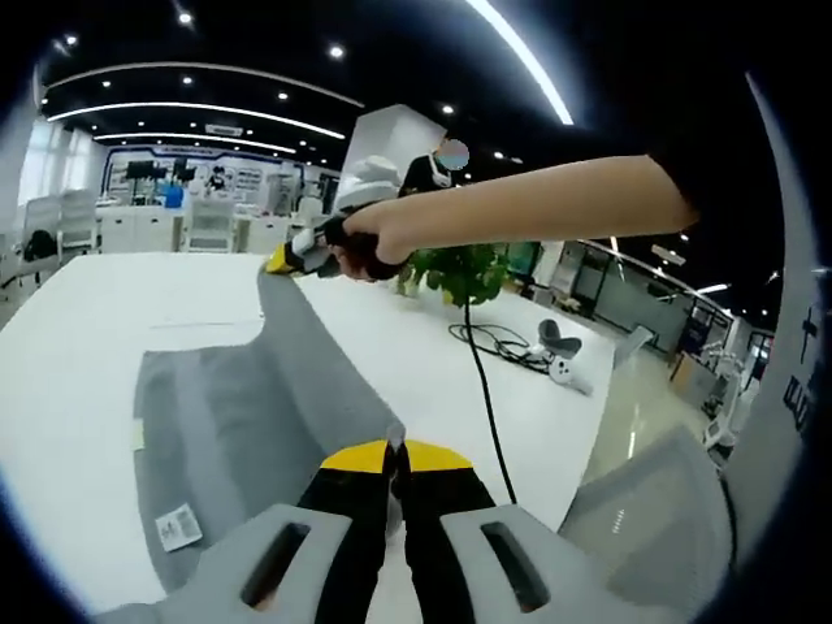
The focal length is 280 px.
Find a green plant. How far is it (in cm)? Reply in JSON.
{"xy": [469, 272], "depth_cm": 74.2}
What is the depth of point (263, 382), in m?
0.328
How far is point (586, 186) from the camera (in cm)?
16.2
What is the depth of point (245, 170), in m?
4.562
